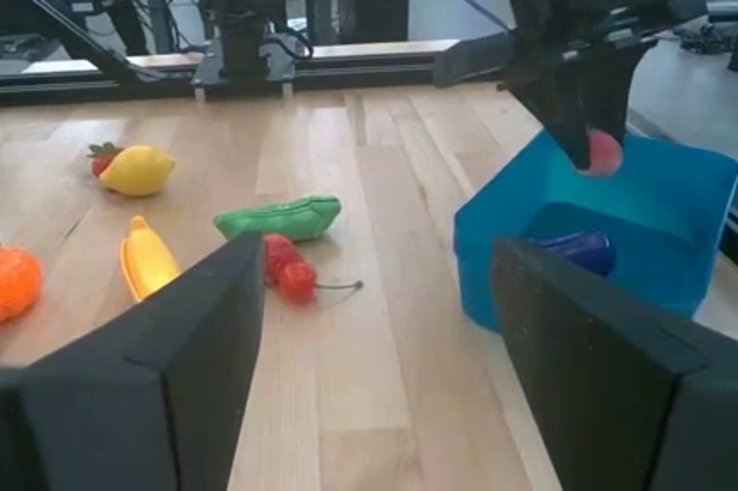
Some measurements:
approach-axis distance from the gripper tips to the purple eggplant at 586,248 = 21.9 cm
L/R of the blue tupperware at 658,206 w.r.t. gripper = right
the banana at 148,262 lateral offset from jaws = 12.4 cm to the left
the banana at 148,262 axial distance ahead of gripper = 21.9 cm
forward distance from the jaw tips along the approach axis to the blue tupperware at 658,206 = 28.4 cm
the purple eggplant at 586,248 lateral displacement from the fingertips = 15.5 cm to the right
